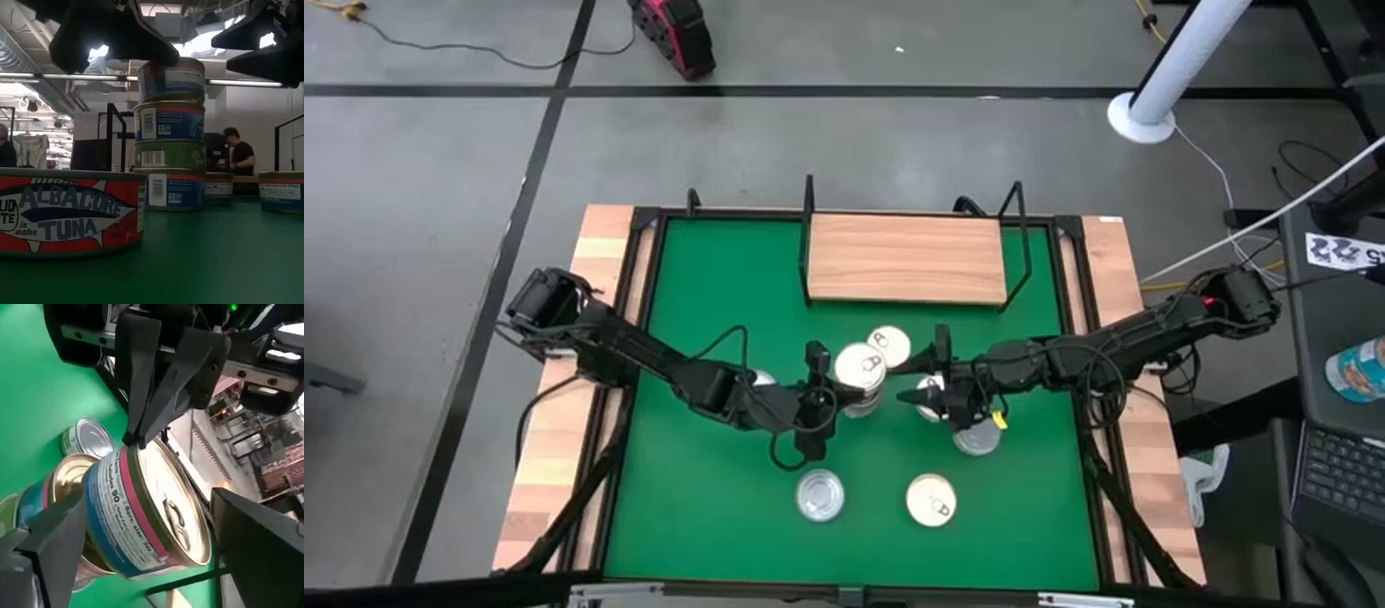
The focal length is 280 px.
Camera distance of the spot at pixel (70,436)? Answer: Depth: 360 millimetres.
Estimate depth: the top tin at (140,511). Answer: The top tin at (140,511) sits about 138 millimetres away.
Tell me the distance from the camera to the spot at pixel (123,388). Answer: I'd estimate 204 millimetres.
i need the depth for the spot at pixel (269,454) Answer: 4847 millimetres or so.
what is distance of the spot at pixel (196,587) to the camera Answer: About 519 millimetres.
